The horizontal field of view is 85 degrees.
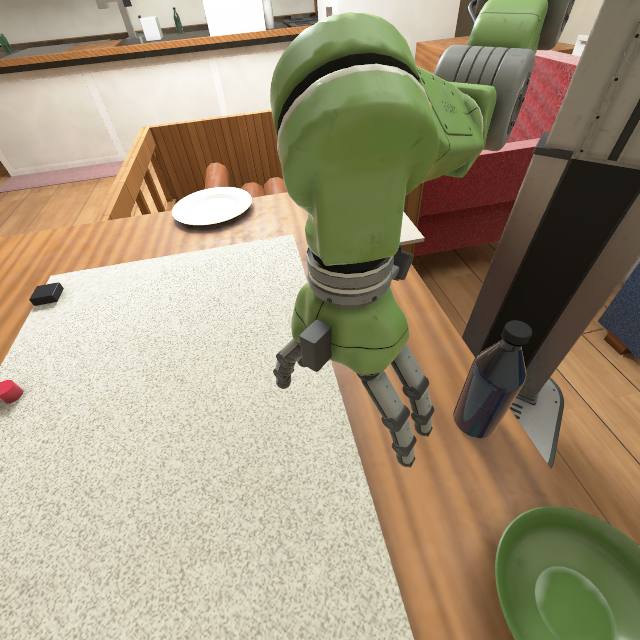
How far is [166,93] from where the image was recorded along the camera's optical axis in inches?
133.56

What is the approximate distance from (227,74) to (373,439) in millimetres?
3939

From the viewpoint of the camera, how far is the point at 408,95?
0.149 meters

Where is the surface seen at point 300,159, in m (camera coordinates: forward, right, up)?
(0.163, -0.009, 0.075)

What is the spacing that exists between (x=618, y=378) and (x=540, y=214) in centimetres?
113.2

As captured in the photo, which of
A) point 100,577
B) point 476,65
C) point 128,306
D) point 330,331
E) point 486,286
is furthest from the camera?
point 486,286

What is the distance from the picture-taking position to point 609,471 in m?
1.232

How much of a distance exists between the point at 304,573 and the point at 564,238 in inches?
33.91

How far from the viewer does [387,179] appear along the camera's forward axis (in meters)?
0.179

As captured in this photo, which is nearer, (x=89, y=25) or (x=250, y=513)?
(x=250, y=513)

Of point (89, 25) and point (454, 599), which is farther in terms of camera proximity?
point (89, 25)

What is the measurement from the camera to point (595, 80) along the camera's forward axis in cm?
63.6

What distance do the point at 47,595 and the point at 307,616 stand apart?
1.077 ft

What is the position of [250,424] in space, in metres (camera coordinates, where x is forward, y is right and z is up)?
(0.587, -0.116, -0.175)

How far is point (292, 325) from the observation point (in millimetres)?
287

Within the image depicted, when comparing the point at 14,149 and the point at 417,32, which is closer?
the point at 417,32

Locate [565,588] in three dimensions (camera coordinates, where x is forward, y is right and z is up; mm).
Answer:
(415, 290, -318)

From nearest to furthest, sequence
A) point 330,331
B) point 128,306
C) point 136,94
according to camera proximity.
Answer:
point 330,331 < point 128,306 < point 136,94

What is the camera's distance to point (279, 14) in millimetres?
3981

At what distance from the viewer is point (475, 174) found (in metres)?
1.518

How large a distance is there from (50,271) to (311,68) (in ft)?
3.616

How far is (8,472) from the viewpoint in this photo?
0.556 m

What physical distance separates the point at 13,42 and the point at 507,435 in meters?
5.657
